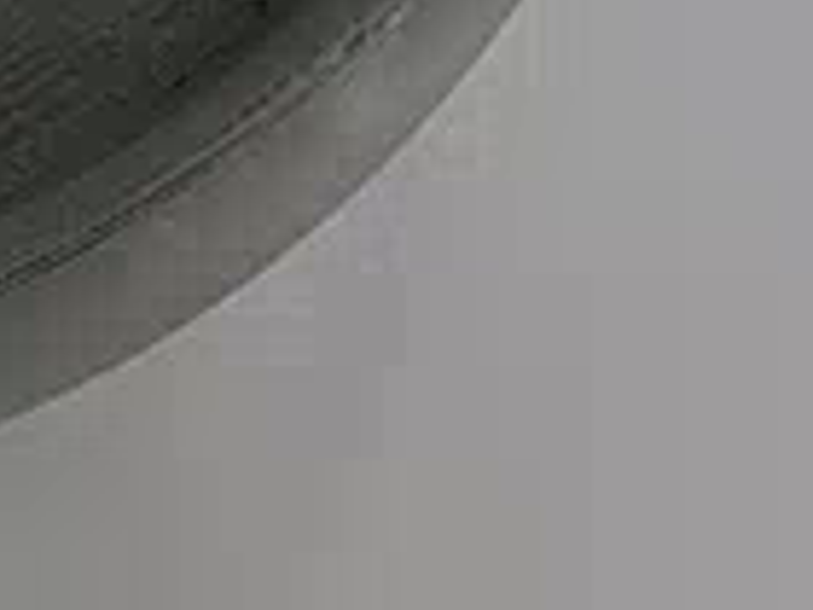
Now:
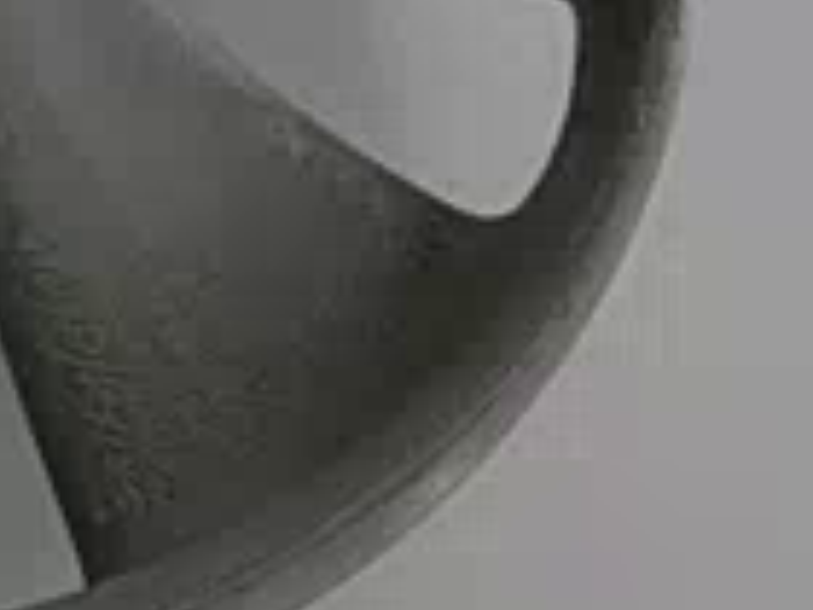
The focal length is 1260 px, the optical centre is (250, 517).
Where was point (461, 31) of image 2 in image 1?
out of view
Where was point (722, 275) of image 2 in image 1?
out of view
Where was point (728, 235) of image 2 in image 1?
out of view
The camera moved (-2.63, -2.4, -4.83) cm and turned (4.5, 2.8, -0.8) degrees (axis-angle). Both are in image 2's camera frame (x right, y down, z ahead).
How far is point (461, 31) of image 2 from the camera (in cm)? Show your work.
Same point in image 1: out of view, so can't triangulate
Depth ≈ 29.2 cm
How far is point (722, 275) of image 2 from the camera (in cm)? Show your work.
Same point in image 1: out of view, so can't triangulate
Depth ≈ 28.8 cm
